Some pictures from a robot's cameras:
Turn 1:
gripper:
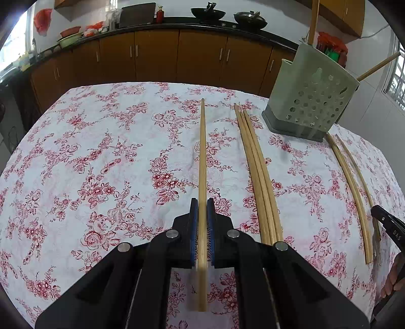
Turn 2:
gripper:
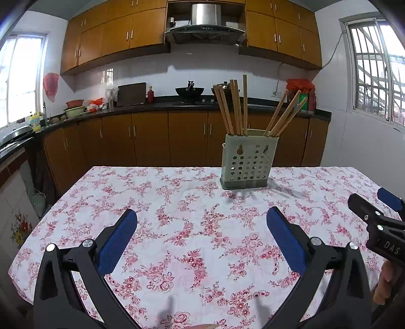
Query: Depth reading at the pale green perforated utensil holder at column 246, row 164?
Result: 37.6 centimeters
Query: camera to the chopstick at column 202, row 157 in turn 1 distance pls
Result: 16.2 centimeters
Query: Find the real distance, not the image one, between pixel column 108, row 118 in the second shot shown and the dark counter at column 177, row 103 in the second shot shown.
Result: 75.8 centimeters
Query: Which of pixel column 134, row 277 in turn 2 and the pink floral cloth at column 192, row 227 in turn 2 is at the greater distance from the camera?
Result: the pink floral cloth at column 192, row 227 in turn 2
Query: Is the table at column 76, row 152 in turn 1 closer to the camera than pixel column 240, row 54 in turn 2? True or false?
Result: true
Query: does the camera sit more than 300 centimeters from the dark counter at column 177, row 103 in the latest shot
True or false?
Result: false
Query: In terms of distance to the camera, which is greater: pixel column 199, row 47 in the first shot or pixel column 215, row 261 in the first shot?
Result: pixel column 199, row 47 in the first shot
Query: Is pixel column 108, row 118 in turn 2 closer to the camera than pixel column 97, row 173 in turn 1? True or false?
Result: false
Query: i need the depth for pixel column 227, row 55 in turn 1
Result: 103.6 centimeters
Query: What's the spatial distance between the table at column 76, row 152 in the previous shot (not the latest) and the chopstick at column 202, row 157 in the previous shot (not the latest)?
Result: 15.9 centimeters
